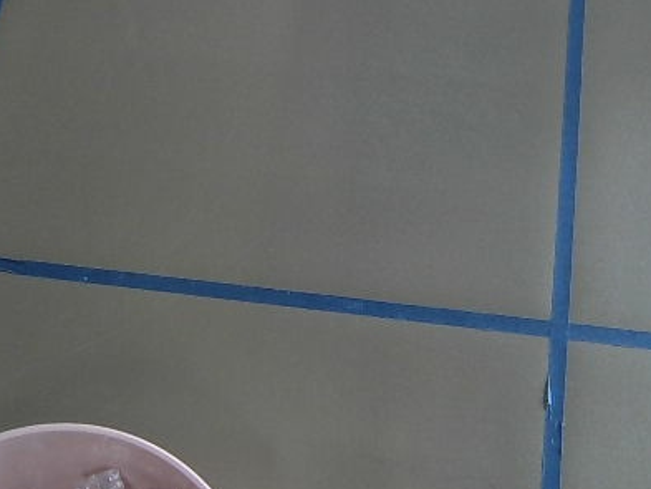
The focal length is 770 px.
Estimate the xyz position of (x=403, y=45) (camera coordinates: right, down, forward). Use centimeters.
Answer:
(5.2, -13.3, 51.5)

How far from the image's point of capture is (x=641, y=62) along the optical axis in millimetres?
499

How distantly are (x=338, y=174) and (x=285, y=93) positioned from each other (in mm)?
69

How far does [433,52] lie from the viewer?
1.678 ft

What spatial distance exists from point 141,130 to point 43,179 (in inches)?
2.79

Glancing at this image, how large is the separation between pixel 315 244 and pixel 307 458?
12.9cm

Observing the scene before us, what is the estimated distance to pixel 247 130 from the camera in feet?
1.651

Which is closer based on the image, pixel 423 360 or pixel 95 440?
pixel 95 440

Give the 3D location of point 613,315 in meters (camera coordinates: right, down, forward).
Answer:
(0.170, 0.042, 0.449)

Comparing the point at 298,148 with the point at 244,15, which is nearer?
the point at 298,148

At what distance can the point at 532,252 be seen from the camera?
464 mm

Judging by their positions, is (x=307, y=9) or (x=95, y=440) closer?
(x=95, y=440)

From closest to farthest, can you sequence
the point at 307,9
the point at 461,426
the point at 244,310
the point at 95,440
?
the point at 95,440
the point at 461,426
the point at 244,310
the point at 307,9

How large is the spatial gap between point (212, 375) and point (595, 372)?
0.732 feet

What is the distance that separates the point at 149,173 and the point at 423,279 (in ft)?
0.620

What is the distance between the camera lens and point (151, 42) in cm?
52.9

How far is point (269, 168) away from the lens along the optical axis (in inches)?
19.43

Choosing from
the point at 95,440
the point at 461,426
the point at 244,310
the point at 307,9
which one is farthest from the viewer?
the point at 307,9

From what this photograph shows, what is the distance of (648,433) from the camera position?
0.427 m

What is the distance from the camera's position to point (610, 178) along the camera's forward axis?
47.5 cm

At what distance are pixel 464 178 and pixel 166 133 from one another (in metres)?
0.196

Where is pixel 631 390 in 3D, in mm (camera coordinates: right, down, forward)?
(175, 83, 435)

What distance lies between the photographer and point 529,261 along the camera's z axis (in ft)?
1.519
